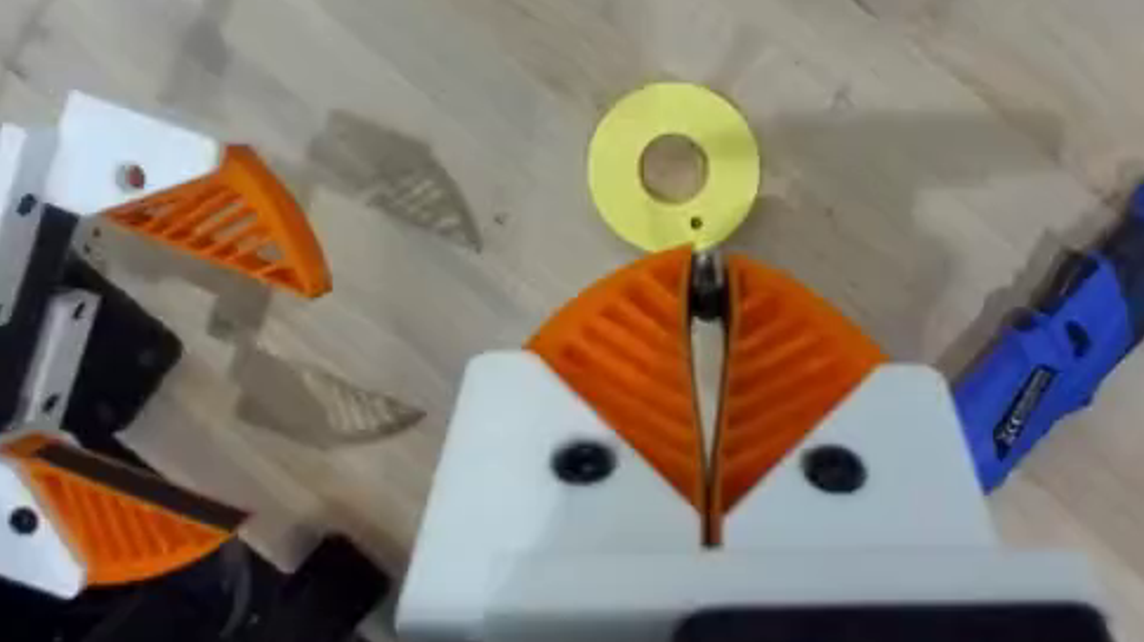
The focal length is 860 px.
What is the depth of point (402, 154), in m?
0.463
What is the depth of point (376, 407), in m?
0.481
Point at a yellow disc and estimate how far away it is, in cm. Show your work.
Pixel: (668, 109)
Opposite edges: (588, 166), (758, 166)
Size in pixels = 758 - 588 = 170 px
Real size ≈ 8.7 cm
Distance = focal length · real size / size in pixels = 860 · 8.7 / 170 = 44.0 cm
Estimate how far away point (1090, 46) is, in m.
0.443
